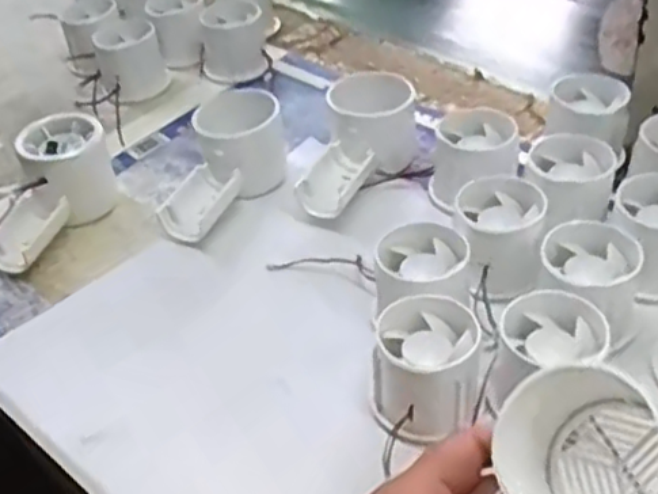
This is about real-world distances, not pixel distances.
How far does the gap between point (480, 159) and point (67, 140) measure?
27.6 centimetres

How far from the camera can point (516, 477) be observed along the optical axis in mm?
304

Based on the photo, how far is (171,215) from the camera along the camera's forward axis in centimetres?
55.0

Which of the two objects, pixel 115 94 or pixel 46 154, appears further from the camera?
pixel 115 94

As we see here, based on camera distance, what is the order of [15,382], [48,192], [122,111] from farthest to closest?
1. [122,111]
2. [48,192]
3. [15,382]

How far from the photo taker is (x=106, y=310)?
1.698 ft

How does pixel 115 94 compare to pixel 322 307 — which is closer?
pixel 322 307

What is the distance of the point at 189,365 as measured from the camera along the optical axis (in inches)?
19.91

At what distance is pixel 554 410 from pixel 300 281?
0.220 metres

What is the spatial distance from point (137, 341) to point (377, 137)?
8.12 inches

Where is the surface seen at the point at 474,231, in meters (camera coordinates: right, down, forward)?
(0.080, -0.009, 0.473)

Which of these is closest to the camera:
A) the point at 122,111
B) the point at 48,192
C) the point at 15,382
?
the point at 15,382

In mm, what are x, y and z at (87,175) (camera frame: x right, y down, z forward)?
(-161, -48, 564)

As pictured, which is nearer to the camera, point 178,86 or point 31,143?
point 31,143

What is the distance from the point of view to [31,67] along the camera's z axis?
2.498 ft

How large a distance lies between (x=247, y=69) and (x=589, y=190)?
319 millimetres

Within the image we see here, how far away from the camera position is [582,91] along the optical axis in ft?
1.915

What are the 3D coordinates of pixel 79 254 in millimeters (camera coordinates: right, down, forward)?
(-164, 5, 555)

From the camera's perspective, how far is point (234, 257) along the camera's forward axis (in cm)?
55.0

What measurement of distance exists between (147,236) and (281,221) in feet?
0.289

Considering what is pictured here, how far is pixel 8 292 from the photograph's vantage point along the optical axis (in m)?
0.526

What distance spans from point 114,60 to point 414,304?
0.380m

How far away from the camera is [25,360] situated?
1.619 ft
